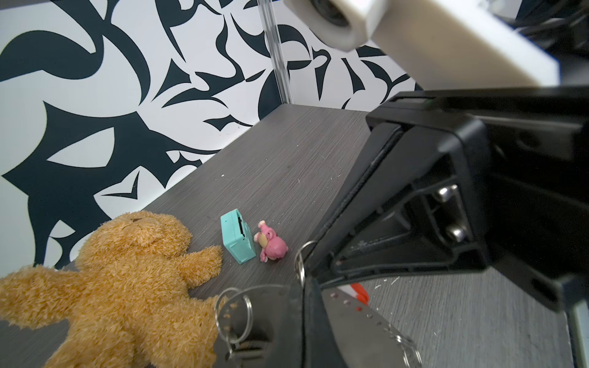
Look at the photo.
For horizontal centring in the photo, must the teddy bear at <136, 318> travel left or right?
right

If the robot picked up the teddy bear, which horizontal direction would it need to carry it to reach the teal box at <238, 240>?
right

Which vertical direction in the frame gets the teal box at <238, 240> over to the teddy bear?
down

